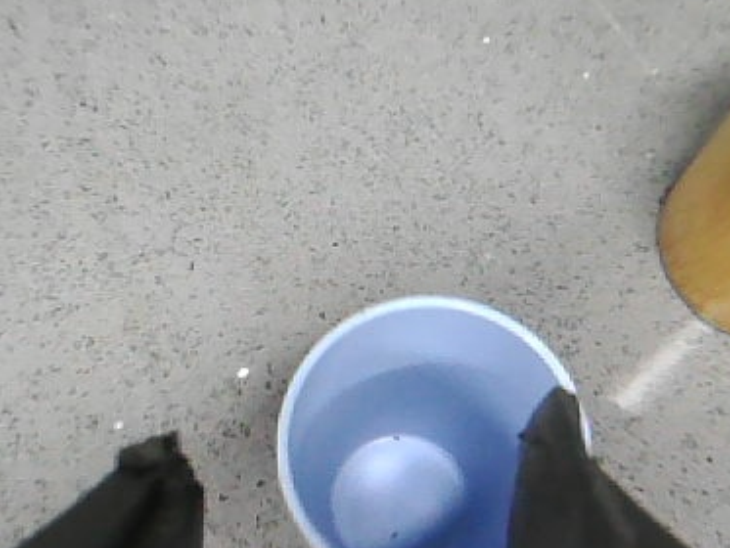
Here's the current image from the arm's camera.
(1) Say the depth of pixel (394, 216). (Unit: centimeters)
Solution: 38.0 cm
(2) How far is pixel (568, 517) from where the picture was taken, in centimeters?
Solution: 10.3 cm
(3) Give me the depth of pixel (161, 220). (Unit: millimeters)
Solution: 375 mm
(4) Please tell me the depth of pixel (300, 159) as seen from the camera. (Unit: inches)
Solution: 15.3 in
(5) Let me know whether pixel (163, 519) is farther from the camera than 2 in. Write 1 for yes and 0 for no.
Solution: 1
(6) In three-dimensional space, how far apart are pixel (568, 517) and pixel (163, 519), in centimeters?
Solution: 4.3 cm
